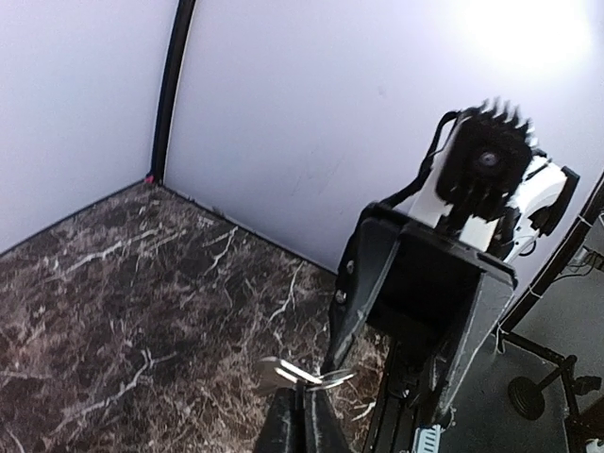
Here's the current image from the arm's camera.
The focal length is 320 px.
### From pixel (287, 218), how far is pixel (217, 232)? Give it in cm. A rough figure will do. Tell me briefly.
About 18 cm apart.

### What's the z-distance of pixel (217, 232) from the camera? Give it in cm. A rough figure will do. Tell me briefly.
Around 71 cm.

### What's the z-distance of pixel (293, 56) from the camera? Give it in cm. A rough figure will do. Tell me briefly.
62 cm.

### Which is the closer of the two, pixel (118, 362) or pixel (512, 377)? Answer in a sentence.
The nearer one is pixel (118, 362).

### Which one is closer to the lens, pixel (287, 218) or pixel (538, 109), in this image? Tell me briefly.
Going with pixel (538, 109).

### Please tell me the depth of pixel (348, 21) as seen from the camera. Give it in cm. A rough figure will do. Tell me briefly.
About 54 cm from the camera.

